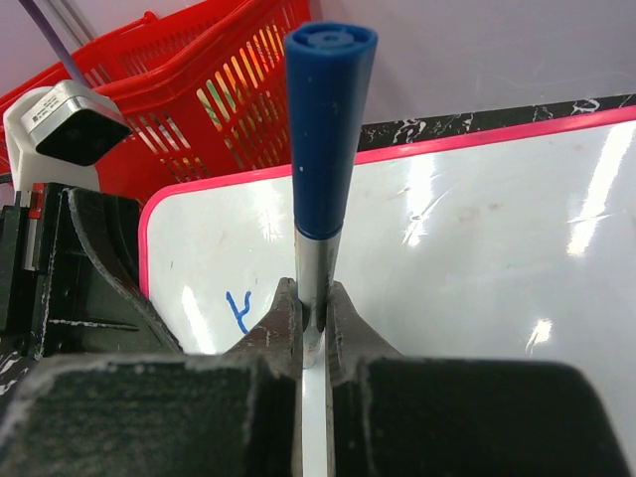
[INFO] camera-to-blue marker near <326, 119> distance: 5.4 cm
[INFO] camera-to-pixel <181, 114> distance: 33.1 cm
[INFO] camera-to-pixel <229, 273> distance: 20.5 cm
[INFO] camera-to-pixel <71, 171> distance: 24.1 cm
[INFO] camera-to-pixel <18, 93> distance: 58.4 cm
